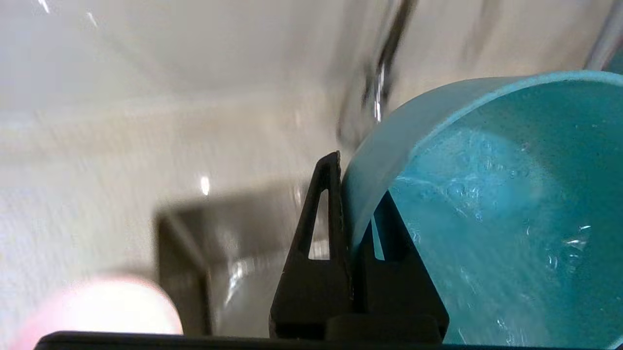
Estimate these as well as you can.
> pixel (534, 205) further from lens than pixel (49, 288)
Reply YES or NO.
NO
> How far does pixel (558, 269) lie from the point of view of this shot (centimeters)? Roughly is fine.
15
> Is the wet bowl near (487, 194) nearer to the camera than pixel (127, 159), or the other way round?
wet bowl near (487, 194)
